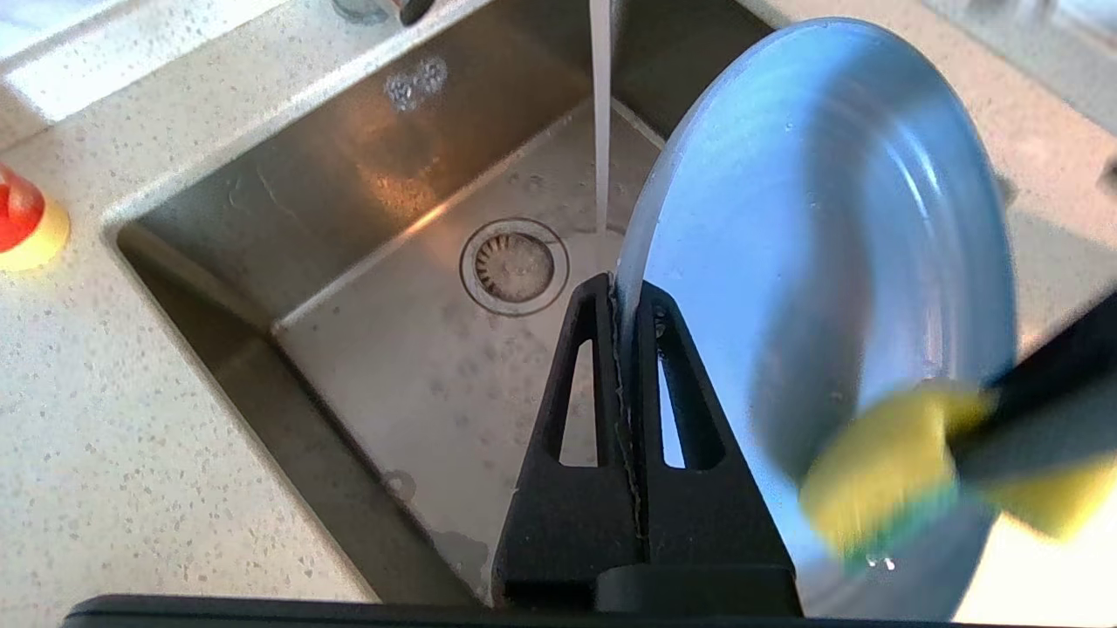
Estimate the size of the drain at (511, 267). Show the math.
Physical size ≈ 11.6 cm
Edges: (461, 267), (568, 267)
Apparent size = 568 - 461 = 107 px
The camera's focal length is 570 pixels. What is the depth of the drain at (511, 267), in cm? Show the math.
Distance = focal length * physical size / apparent size = 570 * 11.6 / 107 = 61.8 cm
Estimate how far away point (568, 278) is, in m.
0.618
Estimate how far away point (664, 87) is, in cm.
62.0
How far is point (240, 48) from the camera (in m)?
0.431
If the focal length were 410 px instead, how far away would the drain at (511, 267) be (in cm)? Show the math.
Distance = focal length * physical size / apparent size = 410 * 11.6 / 107 = 44.4 cm
